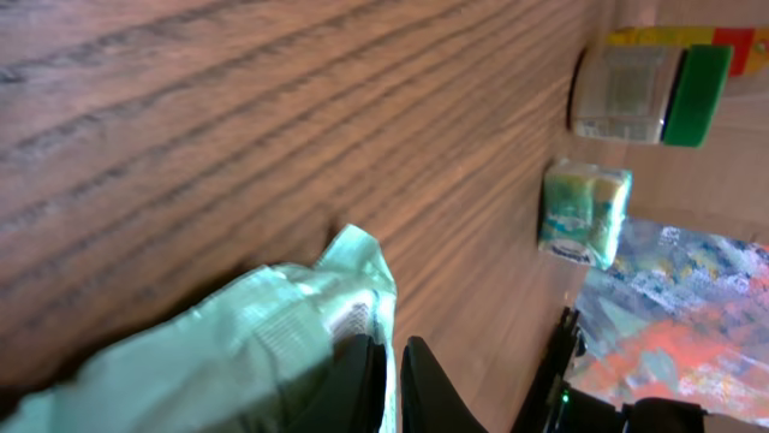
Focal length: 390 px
<question>Is it false or true that the teal tissue packet seen at (220, 372) lies on the side of the green packet seen at (585, 190) opposite the right? Format: JSON</question>
<answer>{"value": "true"}</answer>
<question>With y measured upward from the image's bottom edge, is the y of the teal tissue packet seen at (220, 372) greater than the y of the green packet seen at (585, 190)? Format: JSON</question>
<answer>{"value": "no"}</answer>
<question>If you read the photo like a line of Hebrew text, does the green packet seen at (585, 190) come after or before the middle? Format: JSON</question>
<answer>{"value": "before"}</answer>
<question>Raising the minimum range of a depth filter until one of the teal tissue packet seen at (220, 372) or the green packet seen at (585, 190) is dropped, which goes first? Format: JSON</question>
<answer>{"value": "the teal tissue packet"}</answer>
